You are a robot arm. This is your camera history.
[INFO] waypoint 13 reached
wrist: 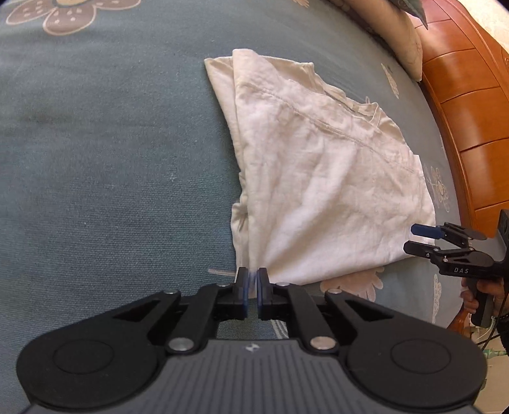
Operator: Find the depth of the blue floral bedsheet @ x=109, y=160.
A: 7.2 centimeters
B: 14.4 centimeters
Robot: B: 14.4 centimeters
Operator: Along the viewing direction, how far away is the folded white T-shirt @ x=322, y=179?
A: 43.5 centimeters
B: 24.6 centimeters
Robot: B: 24.6 centimeters
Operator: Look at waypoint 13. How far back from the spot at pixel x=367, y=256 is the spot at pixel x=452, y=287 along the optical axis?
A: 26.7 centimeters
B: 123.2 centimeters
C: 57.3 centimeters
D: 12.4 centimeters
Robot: A: 26.7 centimeters
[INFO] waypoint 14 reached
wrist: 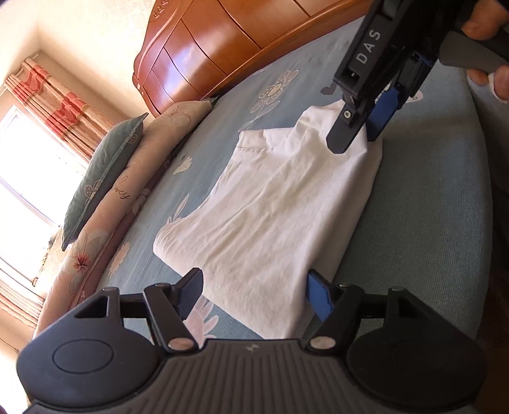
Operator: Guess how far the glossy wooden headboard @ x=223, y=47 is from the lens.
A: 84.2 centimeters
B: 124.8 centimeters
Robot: A: 84.2 centimeters
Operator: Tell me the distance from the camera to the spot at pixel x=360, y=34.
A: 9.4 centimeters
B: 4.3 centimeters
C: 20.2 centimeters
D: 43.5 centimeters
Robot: A: 9.4 centimeters
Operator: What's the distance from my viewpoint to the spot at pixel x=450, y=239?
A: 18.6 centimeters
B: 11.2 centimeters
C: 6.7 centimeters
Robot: B: 11.2 centimeters
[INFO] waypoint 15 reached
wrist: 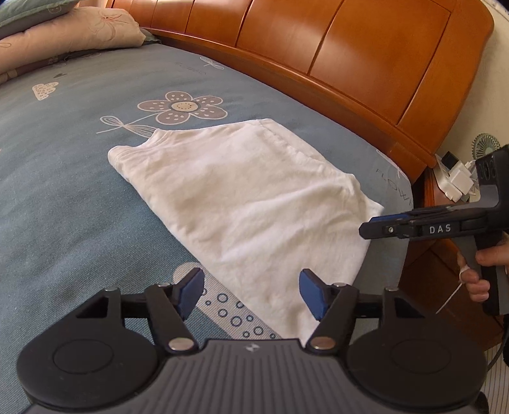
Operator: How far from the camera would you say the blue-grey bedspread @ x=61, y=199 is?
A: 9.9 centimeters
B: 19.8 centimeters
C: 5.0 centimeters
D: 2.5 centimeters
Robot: B: 19.8 centimeters
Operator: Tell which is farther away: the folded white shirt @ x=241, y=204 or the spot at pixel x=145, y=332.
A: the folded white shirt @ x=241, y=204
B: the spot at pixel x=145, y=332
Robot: A: the folded white shirt @ x=241, y=204
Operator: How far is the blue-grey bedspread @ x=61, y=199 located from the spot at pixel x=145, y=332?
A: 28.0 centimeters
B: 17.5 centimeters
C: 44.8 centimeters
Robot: B: 17.5 centimeters
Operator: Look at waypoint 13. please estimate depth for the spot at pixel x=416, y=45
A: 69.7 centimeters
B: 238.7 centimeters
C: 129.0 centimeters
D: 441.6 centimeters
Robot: A: 69.7 centimeters
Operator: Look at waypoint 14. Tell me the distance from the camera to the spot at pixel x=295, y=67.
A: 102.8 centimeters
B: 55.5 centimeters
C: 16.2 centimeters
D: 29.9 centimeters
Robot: B: 55.5 centimeters
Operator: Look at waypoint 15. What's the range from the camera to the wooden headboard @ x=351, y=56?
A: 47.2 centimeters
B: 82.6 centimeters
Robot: A: 47.2 centimeters
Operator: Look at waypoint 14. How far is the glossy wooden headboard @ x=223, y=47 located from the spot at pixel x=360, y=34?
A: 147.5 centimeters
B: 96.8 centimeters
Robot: B: 96.8 centimeters
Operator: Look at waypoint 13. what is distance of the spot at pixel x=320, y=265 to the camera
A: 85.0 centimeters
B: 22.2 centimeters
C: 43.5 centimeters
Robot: B: 22.2 centimeters
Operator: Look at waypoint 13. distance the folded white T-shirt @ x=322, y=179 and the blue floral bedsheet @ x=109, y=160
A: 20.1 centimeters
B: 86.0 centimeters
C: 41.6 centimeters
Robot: A: 20.1 centimeters
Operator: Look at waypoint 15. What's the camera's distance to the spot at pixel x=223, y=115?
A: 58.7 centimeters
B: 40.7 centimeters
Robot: B: 40.7 centimeters
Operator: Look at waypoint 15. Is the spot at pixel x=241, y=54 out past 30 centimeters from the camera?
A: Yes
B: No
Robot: A: Yes
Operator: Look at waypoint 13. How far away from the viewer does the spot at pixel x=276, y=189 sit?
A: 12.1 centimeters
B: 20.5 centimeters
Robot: B: 20.5 centimeters
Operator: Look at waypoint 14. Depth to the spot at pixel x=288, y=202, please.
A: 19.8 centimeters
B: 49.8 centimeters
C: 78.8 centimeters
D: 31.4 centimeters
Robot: A: 19.8 centimeters
